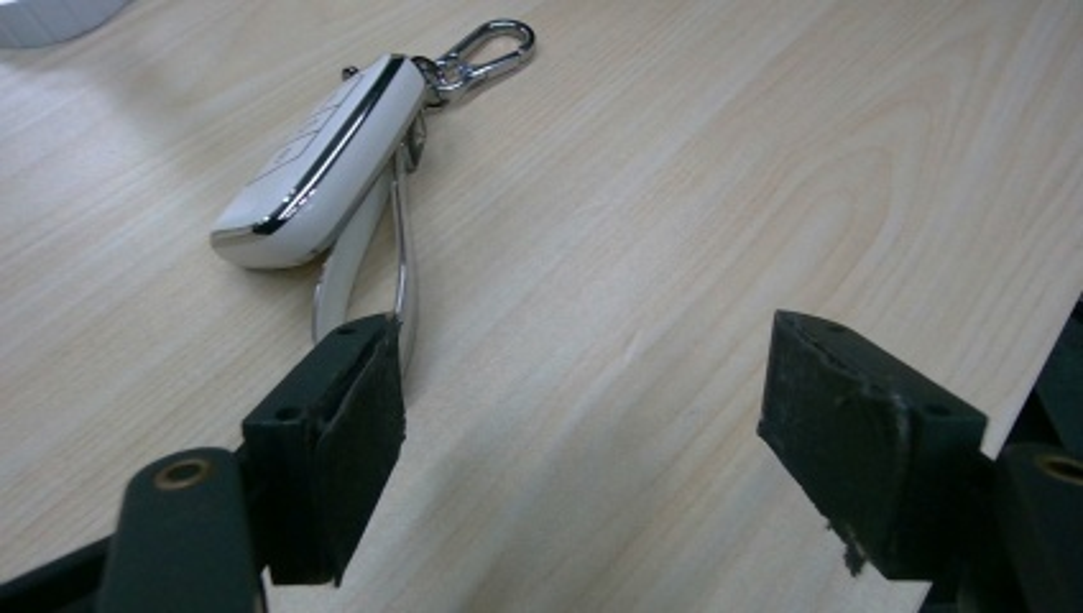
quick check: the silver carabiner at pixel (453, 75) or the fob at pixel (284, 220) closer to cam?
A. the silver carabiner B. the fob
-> B. the fob
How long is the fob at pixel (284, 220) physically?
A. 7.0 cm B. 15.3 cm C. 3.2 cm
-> A. 7.0 cm
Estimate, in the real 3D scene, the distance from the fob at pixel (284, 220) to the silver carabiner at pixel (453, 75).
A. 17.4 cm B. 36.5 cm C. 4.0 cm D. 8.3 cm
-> D. 8.3 cm
